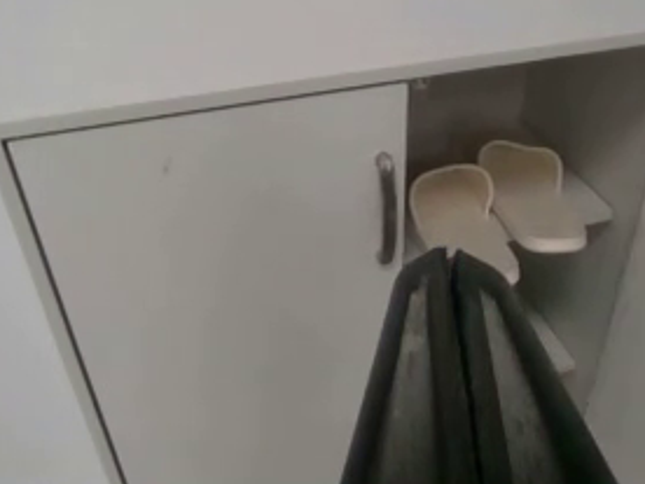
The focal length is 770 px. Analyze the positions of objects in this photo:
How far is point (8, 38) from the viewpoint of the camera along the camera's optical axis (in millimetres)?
568

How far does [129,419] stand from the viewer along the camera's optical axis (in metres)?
0.623

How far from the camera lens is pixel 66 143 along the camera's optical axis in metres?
0.478

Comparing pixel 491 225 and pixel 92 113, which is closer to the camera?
pixel 92 113

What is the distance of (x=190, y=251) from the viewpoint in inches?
21.69

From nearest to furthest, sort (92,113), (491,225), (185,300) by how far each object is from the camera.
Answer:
(92,113) < (185,300) < (491,225)

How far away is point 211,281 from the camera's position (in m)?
0.571

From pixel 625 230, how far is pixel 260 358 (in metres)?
0.400

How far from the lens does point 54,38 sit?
56.2 cm

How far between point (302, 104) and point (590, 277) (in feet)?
1.553

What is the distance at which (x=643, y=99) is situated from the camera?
0.690 m

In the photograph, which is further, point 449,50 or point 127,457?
point 127,457

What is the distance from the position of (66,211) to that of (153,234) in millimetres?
58

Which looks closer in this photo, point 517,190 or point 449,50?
point 449,50

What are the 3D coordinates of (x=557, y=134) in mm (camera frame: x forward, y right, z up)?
(864, 268, 122)

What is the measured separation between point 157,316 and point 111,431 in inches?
4.71

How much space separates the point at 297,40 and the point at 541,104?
442 millimetres

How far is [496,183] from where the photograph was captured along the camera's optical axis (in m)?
0.784

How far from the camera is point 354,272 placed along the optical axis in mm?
609

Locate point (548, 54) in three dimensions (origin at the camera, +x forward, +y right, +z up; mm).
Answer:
(535, 158, 130)

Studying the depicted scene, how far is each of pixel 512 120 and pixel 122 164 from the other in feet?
1.917

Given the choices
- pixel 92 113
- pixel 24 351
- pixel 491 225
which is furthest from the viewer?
pixel 24 351

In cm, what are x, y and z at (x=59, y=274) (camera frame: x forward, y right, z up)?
(52.5, -17.4, -2.3)
